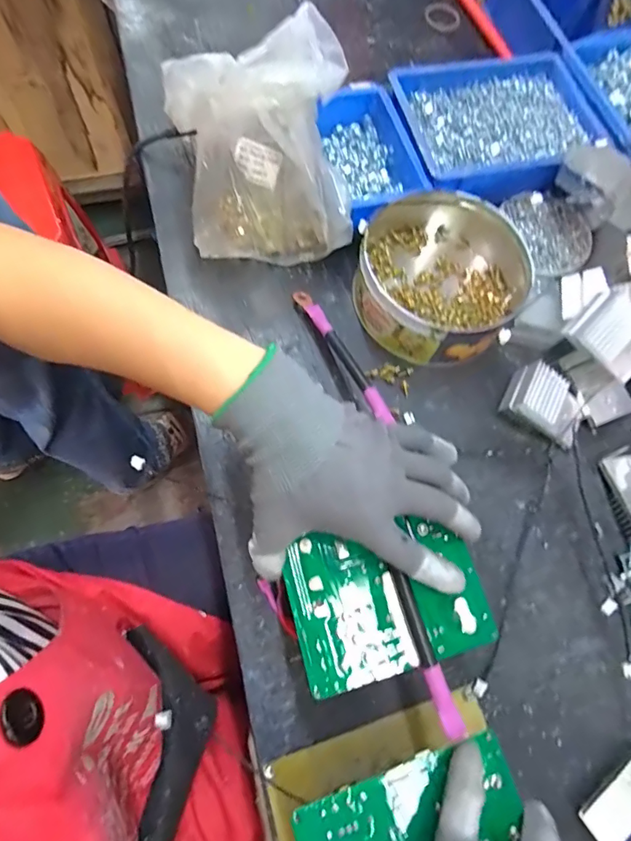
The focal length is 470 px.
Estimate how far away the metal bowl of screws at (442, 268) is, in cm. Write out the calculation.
Endpoints: (353, 278), (535, 278)
Real span ~ 16.8 cm
Apparent span = 535 - 353 = 182 px
Distance from the camera = focal length * real span / apparent span = 470 * 16.8 / 182 = 43.4 cm
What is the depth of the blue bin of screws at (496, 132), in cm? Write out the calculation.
Endpoints: (406, 126), (601, 126)
Real span ~ 20.5 cm
Apparent span = 601 - 406 = 195 px
Distance from the camera = focal length * real span / apparent span = 470 * 20.5 / 195 = 49.4 cm
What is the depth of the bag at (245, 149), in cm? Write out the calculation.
Endpoints: (300, 4), (298, 264)
Real span ~ 22.0 cm
Apparent span = sqrt((300 - 298)**2 + (264 - 4)**2) = 260 px
Distance from the camera = focal length * real span / apparent span = 470 * 22.0 / 260 = 39.8 cm
